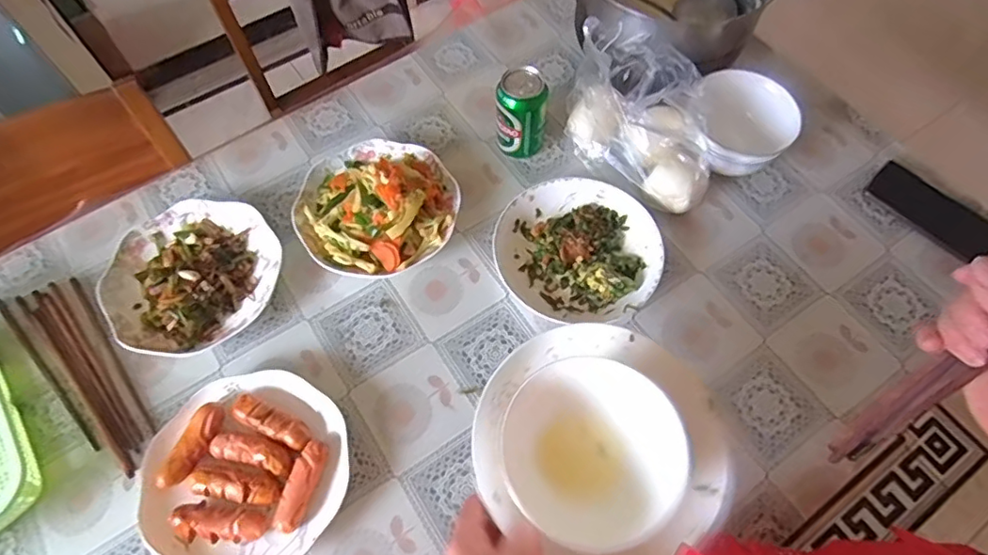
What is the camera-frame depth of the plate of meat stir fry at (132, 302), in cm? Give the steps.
Edge pixels: (97, 281), (278, 280)
True size parallel to the image plane ≈ 21.7 cm
Size in pixels = √((278 − 97)² + (281 − 280)²) = 181 px
Focal length ≈ 570 px
Depth = focal length × true size / size in pixels = 570 × 21.7 / 181 = 68.3 cm
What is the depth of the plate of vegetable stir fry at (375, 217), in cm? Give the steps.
Edge pixels: (291, 208), (459, 208)
True size parallel to the image plane ≈ 21.0 cm
Size in pixels = 459 − 291 = 168 px
Depth = focal length × true size / size in pixels = 570 × 21.0 / 168 = 71.2 cm
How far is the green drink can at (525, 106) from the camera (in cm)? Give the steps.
Edge pixels: (522, 65), (522, 158)
True size parallel to the image plane ≈ 12.2 cm
Size in pixels = 158 − 65 = 93 px
Depth = focal length × true size / size in pixels = 570 × 12.2 / 93 = 74.8 cm
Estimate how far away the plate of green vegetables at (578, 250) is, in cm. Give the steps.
Edge pixels: (492, 250), (664, 250)
True size parallel to the image plane ≈ 21.0 cm
Size in pixels = 664 − 492 = 172 px
Depth = focal length × true size / size in pixels = 570 × 21.0 / 172 = 69.6 cm
